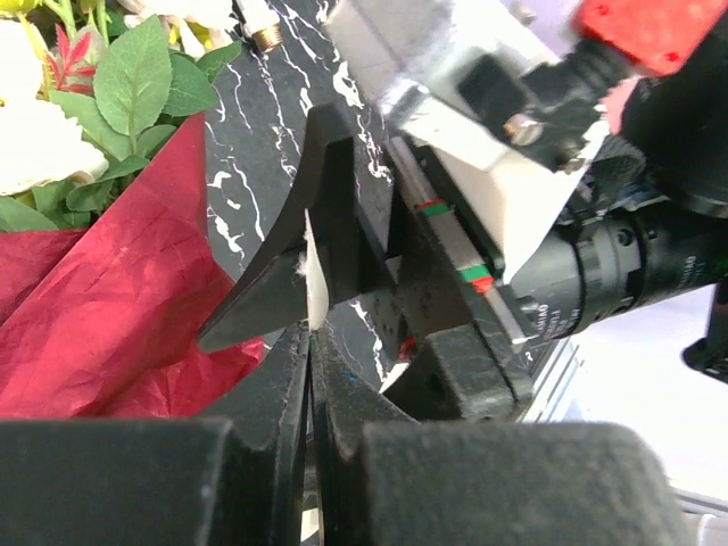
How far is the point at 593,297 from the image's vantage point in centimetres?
17.1

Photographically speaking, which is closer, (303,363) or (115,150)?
(303,363)

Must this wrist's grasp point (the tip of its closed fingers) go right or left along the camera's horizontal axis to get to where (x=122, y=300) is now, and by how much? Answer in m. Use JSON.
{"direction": "left", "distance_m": 0.089}

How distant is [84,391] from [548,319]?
0.187m

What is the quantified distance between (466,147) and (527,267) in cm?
6.8

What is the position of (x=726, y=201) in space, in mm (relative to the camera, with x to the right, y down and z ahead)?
(103, -20, 150)

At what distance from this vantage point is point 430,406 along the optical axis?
127 mm

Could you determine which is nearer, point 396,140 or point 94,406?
point 396,140

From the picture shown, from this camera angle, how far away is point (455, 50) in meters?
0.089

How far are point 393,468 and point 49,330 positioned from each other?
20.5 centimetres

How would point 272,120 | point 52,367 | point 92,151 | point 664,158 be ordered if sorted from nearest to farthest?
point 664,158
point 52,367
point 92,151
point 272,120

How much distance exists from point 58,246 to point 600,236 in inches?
8.23

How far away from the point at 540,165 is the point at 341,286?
0.378ft

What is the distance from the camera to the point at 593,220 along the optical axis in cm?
16.6

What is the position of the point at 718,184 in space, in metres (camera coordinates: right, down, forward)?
(0.098, -0.025, 0.146)

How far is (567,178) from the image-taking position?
0.402ft

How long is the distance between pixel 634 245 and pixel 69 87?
0.237m

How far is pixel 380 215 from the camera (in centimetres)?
46.5

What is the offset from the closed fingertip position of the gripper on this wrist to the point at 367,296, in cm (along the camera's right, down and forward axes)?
(1.9, -0.9, 7.0)

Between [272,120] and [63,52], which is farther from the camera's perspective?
[272,120]

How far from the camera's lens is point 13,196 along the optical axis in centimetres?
19.8

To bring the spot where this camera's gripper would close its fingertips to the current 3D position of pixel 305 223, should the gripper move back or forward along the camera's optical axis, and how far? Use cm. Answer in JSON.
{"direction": "forward", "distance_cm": 3.0}

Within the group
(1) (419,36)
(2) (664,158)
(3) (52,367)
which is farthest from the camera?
(3) (52,367)

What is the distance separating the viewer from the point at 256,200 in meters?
0.364

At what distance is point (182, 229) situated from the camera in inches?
8.78

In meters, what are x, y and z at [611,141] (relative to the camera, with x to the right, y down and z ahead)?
(0.078, -0.042, 0.164)

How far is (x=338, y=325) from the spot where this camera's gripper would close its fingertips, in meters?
0.273
